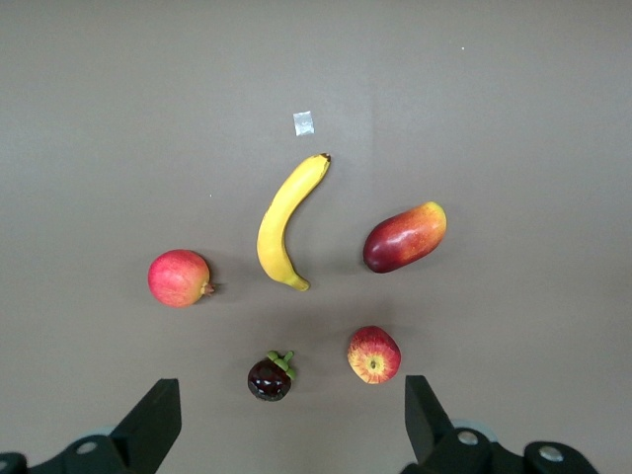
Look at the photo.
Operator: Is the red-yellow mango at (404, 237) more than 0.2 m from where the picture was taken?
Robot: Yes
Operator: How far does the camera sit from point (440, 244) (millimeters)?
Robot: 534
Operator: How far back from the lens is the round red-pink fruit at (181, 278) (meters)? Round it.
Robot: 0.49
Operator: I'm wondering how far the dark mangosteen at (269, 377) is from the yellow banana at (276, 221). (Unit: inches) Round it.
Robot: 8
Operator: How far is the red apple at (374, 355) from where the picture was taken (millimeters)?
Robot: 498
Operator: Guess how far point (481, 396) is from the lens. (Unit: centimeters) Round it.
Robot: 57
